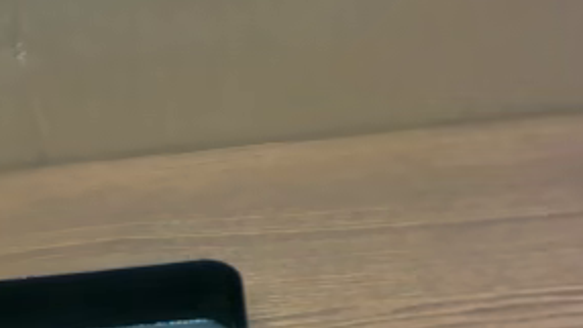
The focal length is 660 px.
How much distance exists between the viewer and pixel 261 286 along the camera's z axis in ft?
1.414

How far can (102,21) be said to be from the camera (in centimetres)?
56.5

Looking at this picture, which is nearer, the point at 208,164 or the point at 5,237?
the point at 5,237

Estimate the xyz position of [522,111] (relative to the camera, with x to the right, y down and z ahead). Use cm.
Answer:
(20.4, -4.8, 65.9)

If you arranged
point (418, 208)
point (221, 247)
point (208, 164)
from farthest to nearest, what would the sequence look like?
point (208, 164), point (418, 208), point (221, 247)

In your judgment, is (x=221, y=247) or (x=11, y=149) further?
(x=11, y=149)

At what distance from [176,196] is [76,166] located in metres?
0.133

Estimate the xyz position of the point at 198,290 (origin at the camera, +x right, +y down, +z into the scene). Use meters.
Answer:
(-0.055, 0.074, 0.385)

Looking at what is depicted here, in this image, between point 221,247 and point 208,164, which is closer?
point 221,247

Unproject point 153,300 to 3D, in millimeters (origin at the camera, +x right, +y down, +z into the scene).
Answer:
(-82, 81, 386)

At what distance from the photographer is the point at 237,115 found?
625 millimetres

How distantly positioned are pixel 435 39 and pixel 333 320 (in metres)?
0.311

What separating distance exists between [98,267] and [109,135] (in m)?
0.194

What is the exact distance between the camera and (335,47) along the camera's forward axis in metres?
0.606

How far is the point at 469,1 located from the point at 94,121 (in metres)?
0.345

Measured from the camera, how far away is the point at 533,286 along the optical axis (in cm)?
42.4

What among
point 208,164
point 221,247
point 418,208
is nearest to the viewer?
point 221,247

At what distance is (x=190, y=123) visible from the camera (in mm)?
622

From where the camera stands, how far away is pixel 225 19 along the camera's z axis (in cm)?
58.0

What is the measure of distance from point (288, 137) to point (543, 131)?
21.7 cm

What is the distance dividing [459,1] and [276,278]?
306 millimetres

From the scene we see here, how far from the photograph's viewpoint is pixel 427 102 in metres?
0.642

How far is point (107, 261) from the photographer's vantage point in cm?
46.1
